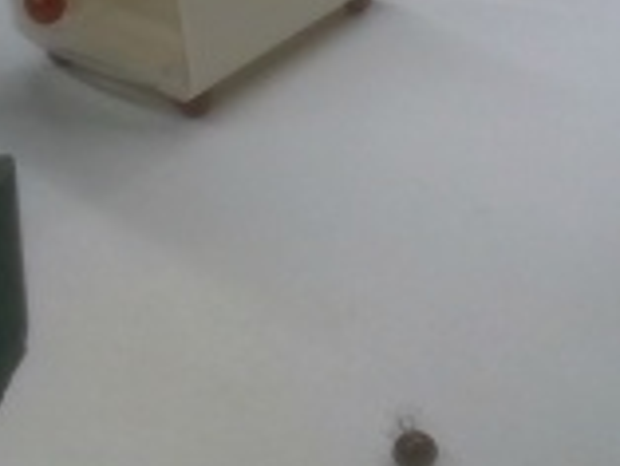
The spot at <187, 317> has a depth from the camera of 27 centimeters.
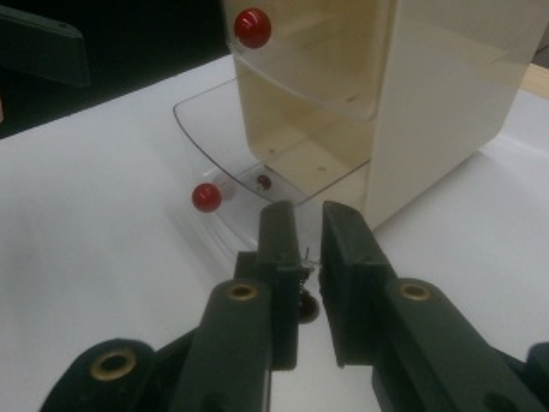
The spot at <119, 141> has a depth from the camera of 35 centimeters.
